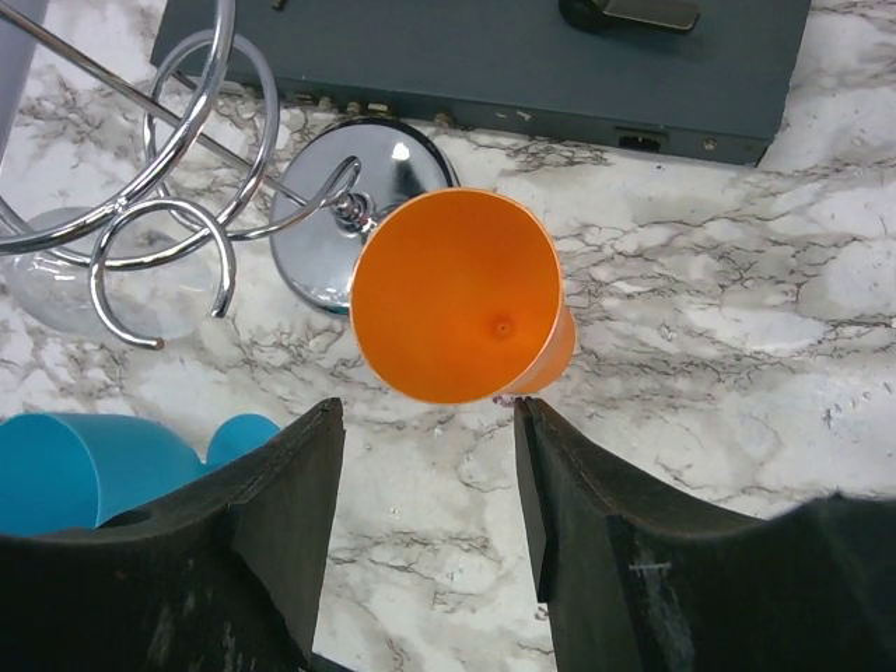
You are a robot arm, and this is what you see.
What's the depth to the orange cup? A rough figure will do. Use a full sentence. Judging by eye, the orange cup is 30 cm from the camera.
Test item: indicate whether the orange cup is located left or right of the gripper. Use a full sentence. To reach the orange cup, the hand has to go right.
